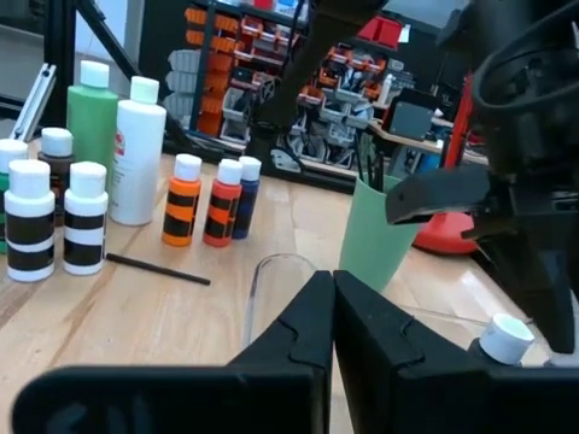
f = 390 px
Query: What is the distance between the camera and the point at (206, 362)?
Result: The depth is 299 millimetres.
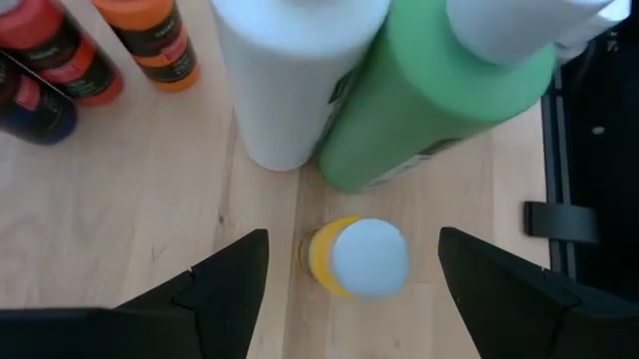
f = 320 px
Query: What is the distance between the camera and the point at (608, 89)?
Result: The depth is 235 millimetres.
